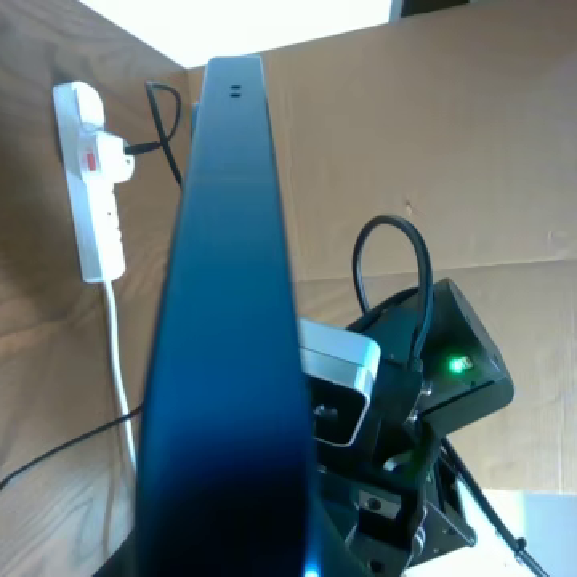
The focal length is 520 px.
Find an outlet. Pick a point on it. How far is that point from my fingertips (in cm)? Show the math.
Where the fingertips would meet: pixel (220, 473), depth ≈ 9.5 cm
Outlet: pixel (98, 162), depth ≈ 51.9 cm
Ahead = object depth - fingertip depth = 51.9 - 9.5 = 42.4 cm
Right of the fingertips ≈ -12.5 cm
Down from the fingertips ≈ -16.0 cm
Straight-line distance = sqrt(ahead^2 + right^2 + down^2) = sqrt(42.4^2 + (-12.5)^2 + (-16.0)^2) = 47.0 cm
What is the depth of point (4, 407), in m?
0.42
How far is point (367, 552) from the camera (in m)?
0.22
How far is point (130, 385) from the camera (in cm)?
63.9
